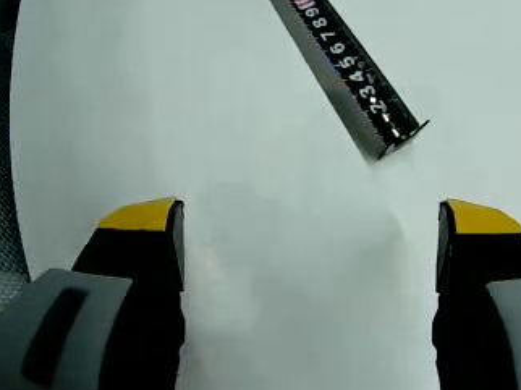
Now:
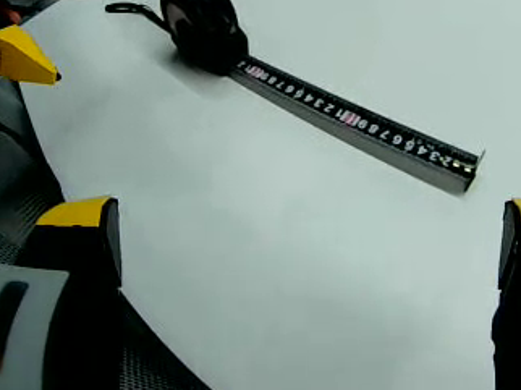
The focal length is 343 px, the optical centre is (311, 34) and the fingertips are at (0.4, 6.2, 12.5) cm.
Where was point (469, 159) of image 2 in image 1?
[405, 121]
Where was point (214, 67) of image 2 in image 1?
out of view
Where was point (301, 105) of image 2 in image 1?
out of view
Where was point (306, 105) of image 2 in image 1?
out of view
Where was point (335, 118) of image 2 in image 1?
out of view
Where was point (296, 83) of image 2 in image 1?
out of view
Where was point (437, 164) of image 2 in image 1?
[363, 104]
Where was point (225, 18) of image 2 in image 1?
out of view
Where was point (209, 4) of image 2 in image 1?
out of view
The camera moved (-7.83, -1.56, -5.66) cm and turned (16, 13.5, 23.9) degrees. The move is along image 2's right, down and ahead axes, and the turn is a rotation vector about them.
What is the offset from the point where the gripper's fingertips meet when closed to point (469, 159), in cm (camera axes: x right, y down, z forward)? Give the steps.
Same point in image 1: (405, 121)
Lens distortion: too large to triangulate
Estimated depth ≈ 21.4 cm
Right of the camera ≈ 11.2 cm
Down from the camera ≈ 8.9 cm
Offset = (right, down, depth) - fingertips = (11.2, 8.9, 21.4) - (0.4, 6.2, 12.5) = (10.8, 2.7, 8.9) cm
Between the fingers? no
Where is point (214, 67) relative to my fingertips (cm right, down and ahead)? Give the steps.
Same point in image 1: out of view, so can't triangulate
Estimated depth ≈ 31.4 cm
Right of the camera ≈ -9.1 cm
Down from the camera ≈ 3.1 cm
Offset = (right, down, depth) - fingertips = (-9.1, 3.1, 31.4) - (0.4, 6.2, 12.5) = (-9.5, -3.1, 18.9) cm
Between the fingers? no
